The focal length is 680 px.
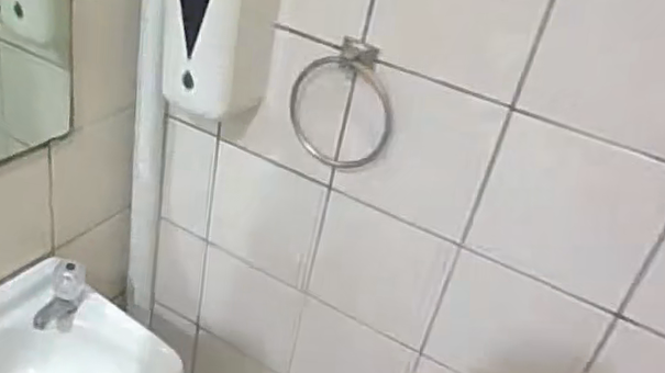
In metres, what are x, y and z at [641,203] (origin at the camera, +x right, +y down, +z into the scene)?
(0.332, 0.020, 0.788)

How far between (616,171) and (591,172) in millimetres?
25

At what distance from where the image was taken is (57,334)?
98.2cm

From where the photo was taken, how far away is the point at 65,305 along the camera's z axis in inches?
38.49

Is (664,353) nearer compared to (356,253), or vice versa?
(664,353)

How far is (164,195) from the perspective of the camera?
1.133 metres

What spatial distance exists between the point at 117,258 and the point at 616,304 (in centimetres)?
77.4

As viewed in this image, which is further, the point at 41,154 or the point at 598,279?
the point at 41,154

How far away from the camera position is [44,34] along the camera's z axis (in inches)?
40.45

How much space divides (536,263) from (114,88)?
0.638 meters

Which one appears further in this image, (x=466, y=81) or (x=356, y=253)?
(x=356, y=253)

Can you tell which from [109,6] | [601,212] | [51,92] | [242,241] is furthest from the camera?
[51,92]

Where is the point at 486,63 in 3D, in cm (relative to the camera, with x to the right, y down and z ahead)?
(17.3, -14.1, 82.0)

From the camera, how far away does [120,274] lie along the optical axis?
117.3 cm

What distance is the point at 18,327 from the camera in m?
0.954

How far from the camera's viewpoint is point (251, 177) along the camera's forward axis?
1.037m

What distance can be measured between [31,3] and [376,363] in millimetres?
765

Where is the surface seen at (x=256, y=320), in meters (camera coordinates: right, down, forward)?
(-0.135, 0.235, 1.170)

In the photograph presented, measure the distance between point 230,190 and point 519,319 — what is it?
46.9 cm

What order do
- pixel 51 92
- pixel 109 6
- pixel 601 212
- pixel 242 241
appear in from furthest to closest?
pixel 51 92
pixel 242 241
pixel 109 6
pixel 601 212

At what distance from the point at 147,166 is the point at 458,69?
1.752 ft

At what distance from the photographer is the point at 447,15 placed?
32.51 inches

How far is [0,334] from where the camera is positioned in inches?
37.08
